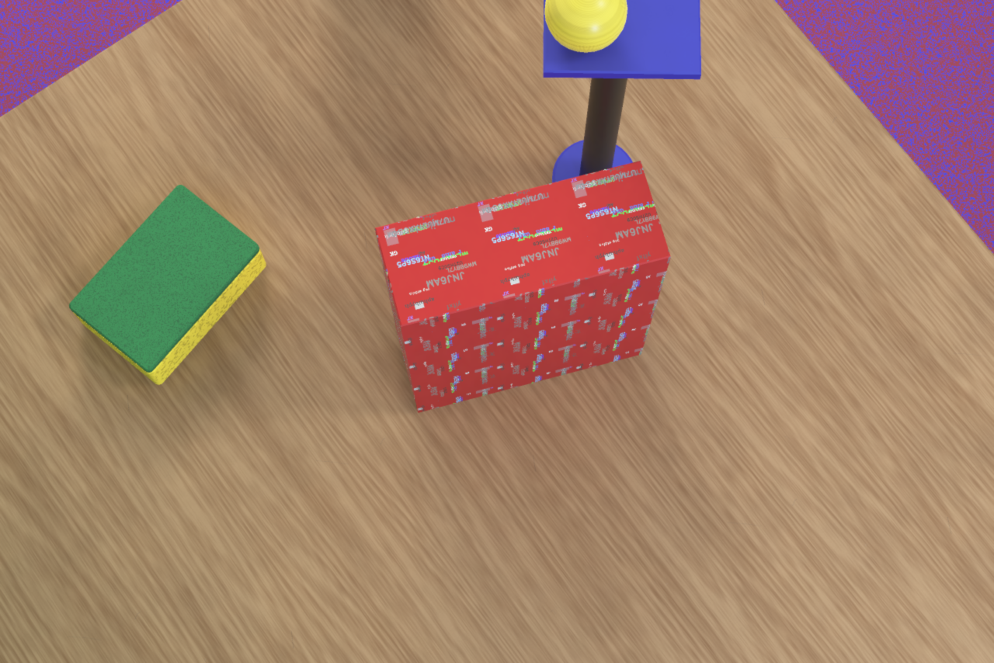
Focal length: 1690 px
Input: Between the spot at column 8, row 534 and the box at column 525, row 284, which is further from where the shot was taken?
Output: The farther one is the spot at column 8, row 534.
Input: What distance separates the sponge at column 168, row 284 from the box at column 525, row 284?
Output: Close to 0.291 m.
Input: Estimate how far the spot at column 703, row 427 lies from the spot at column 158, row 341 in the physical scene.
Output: approx 0.362 m
